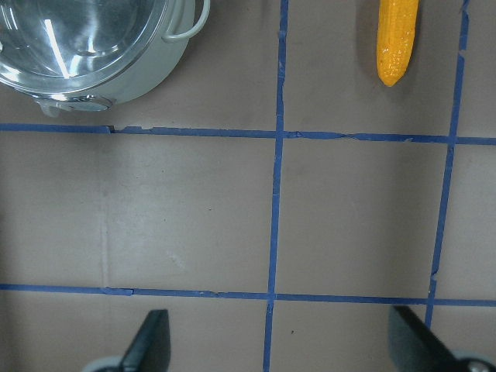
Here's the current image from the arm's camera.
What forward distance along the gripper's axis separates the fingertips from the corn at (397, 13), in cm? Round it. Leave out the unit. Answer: 30
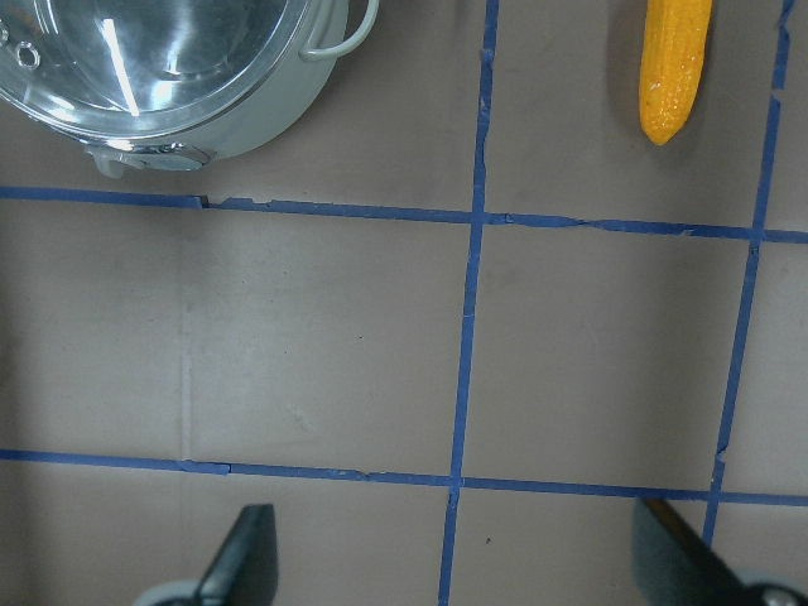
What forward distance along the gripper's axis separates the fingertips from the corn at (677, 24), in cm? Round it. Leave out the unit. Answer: 30
